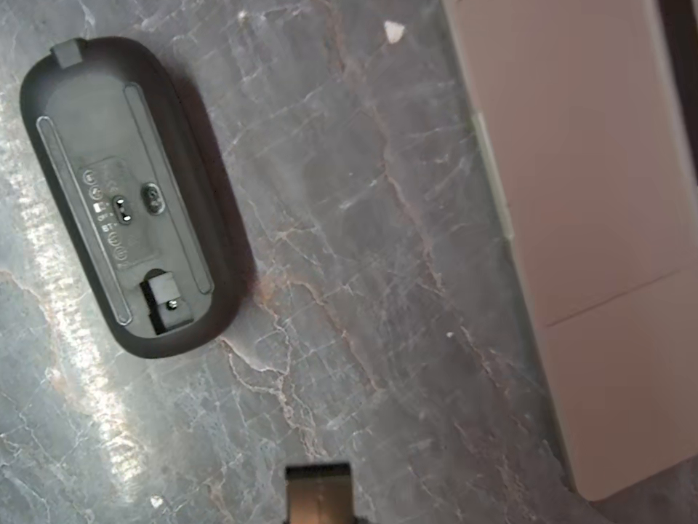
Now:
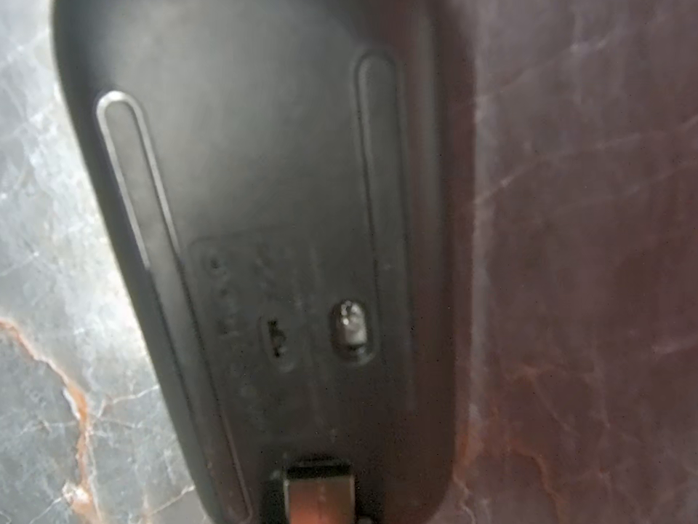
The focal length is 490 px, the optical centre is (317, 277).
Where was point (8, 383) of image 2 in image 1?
[8, 308]
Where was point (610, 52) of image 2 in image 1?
[260, 77]
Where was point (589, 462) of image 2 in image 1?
[335, 280]
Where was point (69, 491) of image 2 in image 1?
[49, 373]
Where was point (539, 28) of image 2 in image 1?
[226, 74]
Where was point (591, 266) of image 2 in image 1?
[291, 172]
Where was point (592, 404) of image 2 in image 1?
[321, 245]
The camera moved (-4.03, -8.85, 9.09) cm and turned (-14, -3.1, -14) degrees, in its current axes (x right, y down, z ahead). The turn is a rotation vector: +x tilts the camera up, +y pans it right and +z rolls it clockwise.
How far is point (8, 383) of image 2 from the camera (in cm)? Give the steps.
Same point in image 1: (8, 308)
Lens distortion: small, but non-square pixels can throw off triangulation
Estimated depth ≈ 10.8 cm
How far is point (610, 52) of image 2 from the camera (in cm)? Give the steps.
Same point in image 1: (260, 77)
Lens distortion: small, but non-square pixels can throw off triangulation
Estimated depth ≈ 8.7 cm
